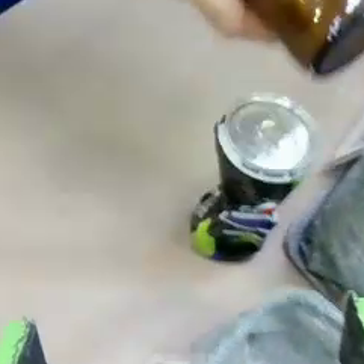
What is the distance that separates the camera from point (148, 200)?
0.410m

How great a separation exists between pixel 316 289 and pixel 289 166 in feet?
0.478

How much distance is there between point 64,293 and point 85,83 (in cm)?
17.9

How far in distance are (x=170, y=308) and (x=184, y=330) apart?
18mm

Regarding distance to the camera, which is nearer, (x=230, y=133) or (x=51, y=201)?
(x=230, y=133)

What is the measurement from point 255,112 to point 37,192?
0.181 meters

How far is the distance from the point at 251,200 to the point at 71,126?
177 mm

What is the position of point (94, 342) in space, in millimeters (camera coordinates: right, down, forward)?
(-57, 108, 355)

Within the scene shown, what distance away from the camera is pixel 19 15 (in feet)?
1.537

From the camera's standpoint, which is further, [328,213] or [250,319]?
[328,213]

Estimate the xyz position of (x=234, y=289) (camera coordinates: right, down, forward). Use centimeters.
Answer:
(3.9, 7.7, 39.0)

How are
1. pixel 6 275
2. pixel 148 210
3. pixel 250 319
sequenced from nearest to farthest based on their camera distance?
pixel 250 319 < pixel 6 275 < pixel 148 210

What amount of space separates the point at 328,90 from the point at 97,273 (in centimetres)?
27.0

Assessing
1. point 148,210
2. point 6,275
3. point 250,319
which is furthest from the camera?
point 148,210

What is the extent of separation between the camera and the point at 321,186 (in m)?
0.441

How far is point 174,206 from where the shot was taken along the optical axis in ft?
1.348

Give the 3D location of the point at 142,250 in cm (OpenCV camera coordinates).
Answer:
(-2.8, 4.9, 39.1)

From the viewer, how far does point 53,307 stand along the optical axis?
1.183ft

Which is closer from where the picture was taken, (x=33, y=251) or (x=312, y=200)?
(x=33, y=251)

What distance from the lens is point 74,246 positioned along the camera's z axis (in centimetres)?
38.3

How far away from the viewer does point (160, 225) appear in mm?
402

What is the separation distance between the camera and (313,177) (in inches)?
17.53

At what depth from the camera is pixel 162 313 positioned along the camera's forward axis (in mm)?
373
